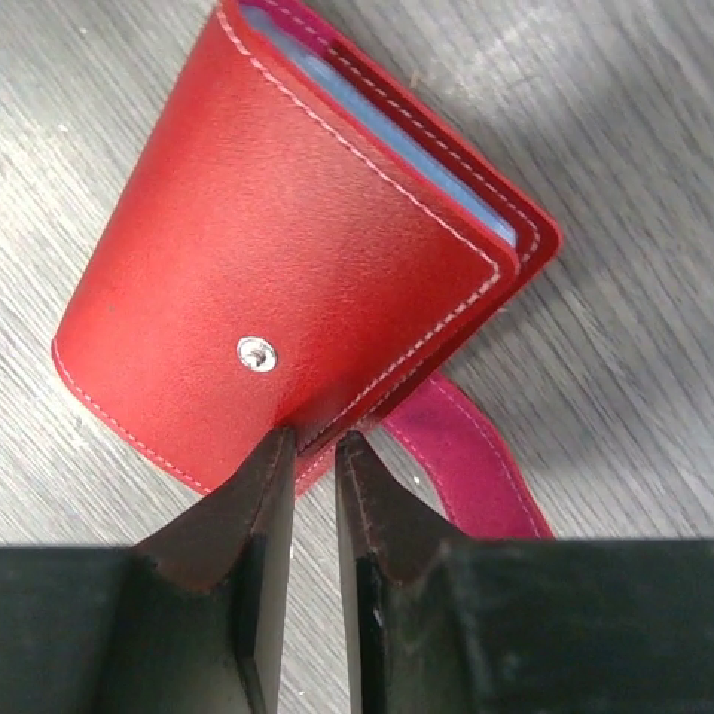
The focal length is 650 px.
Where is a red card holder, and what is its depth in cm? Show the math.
Location: (293, 275)
Opposite edges: (141, 156), (411, 392)
Span in pixels = √((411 - 141)² + (392 - 156)²) = 359 px
True span ≈ 7.0 cm
Distance = focal length · true span / span in pixels = 650 · 7.0 / 359 = 12.7 cm
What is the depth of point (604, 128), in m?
0.111
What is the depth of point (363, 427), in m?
0.141
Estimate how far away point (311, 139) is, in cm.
10.4
